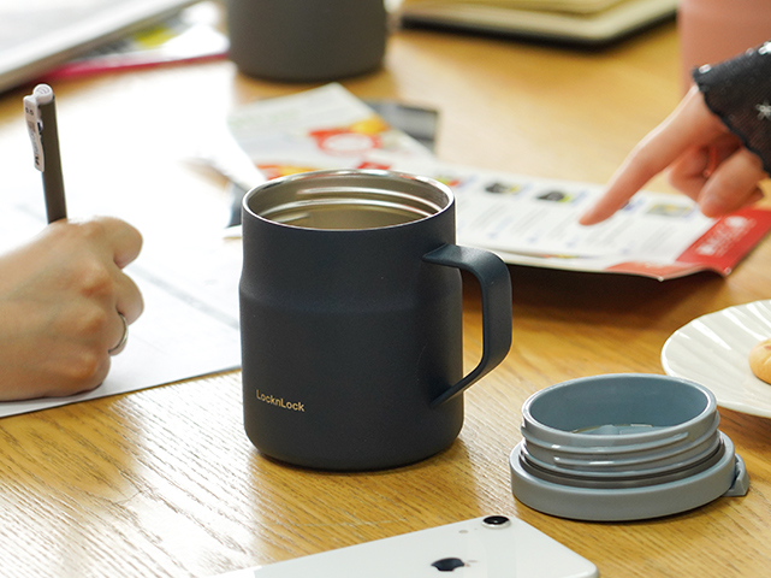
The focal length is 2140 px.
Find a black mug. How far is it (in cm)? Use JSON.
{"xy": [359, 319], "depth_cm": 76.5}
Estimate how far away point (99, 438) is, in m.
0.81
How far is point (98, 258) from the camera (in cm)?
84.5
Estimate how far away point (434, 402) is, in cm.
78.2
